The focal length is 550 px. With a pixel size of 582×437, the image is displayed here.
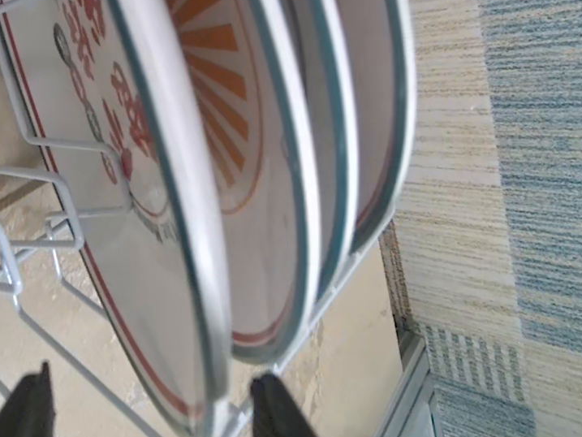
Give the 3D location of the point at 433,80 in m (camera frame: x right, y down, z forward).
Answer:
(0.134, -0.130, 0.567)

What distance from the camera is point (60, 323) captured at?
27.7 centimetres

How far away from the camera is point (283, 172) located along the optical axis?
10.7 centimetres

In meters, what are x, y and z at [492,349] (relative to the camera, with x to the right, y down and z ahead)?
(0.202, 0.121, 0.692)

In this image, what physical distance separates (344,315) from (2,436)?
49.9cm

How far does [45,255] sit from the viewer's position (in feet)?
0.86

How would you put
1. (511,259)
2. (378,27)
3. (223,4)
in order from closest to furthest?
(223,4) < (378,27) < (511,259)

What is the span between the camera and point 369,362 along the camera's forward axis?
0.61 m

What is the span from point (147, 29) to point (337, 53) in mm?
41

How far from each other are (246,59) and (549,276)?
57.0cm

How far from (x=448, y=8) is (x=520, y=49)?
0.222 ft

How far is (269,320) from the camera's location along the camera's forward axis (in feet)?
0.44

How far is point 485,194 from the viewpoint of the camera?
23.79 inches

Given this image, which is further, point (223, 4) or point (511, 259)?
point (511, 259)

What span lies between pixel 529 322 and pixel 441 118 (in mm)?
213

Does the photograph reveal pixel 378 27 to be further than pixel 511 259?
No

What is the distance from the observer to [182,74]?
0.278 ft

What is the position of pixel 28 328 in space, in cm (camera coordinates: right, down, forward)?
(-12.9, 5.1, 26.0)

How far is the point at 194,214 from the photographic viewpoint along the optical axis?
3.55 inches

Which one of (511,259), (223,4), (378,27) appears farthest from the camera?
(511,259)

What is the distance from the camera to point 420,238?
26.24 inches

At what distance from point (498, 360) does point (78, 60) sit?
0.62 m
